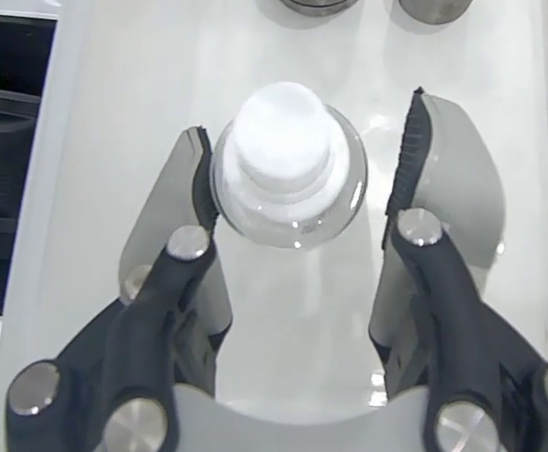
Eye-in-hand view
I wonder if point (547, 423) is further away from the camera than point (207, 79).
no
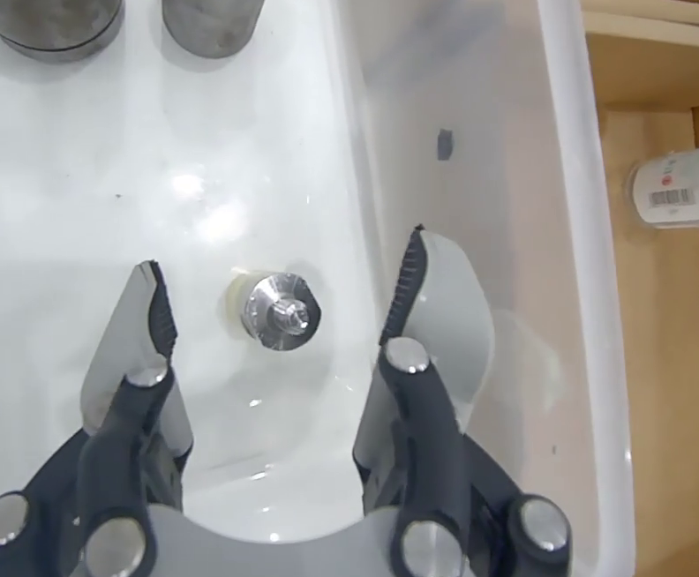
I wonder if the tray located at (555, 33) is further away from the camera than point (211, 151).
no
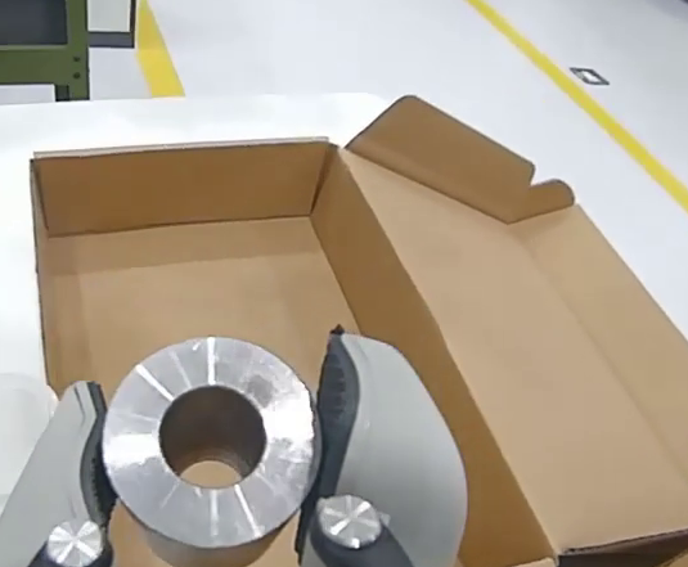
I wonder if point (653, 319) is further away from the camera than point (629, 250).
no
